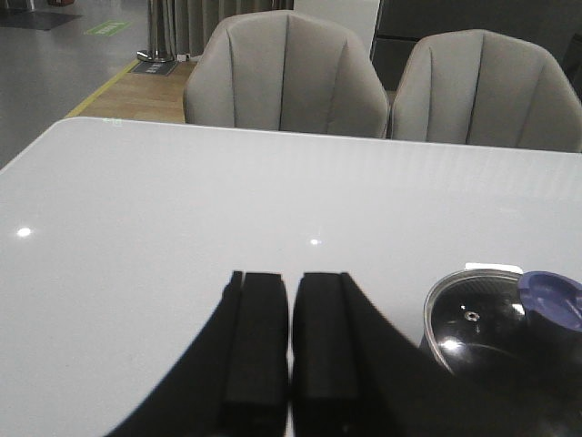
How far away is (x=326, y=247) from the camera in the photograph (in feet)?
1.883

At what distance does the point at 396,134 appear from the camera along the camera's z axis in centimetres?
108.9

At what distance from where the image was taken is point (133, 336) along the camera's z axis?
427mm

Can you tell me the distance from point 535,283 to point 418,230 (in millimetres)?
295

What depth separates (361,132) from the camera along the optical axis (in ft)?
3.599

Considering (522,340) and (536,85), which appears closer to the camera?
(522,340)

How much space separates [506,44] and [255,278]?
49.16 inches

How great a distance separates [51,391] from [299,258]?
28.8 centimetres

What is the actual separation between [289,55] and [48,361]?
0.914m

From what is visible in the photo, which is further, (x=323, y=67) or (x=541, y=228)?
(x=323, y=67)

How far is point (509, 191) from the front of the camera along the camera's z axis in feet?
2.473

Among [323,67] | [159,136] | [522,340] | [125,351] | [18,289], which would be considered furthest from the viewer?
[323,67]

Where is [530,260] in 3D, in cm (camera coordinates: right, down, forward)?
(31.3, 8.2, 59.0)

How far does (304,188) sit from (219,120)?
0.461 meters

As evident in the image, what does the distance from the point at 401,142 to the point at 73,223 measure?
0.608 meters

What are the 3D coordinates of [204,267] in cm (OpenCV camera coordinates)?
(-10.2, 8.0, 51.9)

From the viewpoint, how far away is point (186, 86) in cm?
102.4

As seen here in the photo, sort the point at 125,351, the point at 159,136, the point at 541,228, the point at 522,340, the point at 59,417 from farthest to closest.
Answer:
the point at 159,136, the point at 541,228, the point at 125,351, the point at 59,417, the point at 522,340

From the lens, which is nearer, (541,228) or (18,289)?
(18,289)

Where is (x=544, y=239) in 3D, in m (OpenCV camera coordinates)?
(0.358, 0.059, 0.638)

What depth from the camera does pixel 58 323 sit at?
431 mm

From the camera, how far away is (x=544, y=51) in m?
1.143

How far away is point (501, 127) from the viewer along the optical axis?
117.1 centimetres
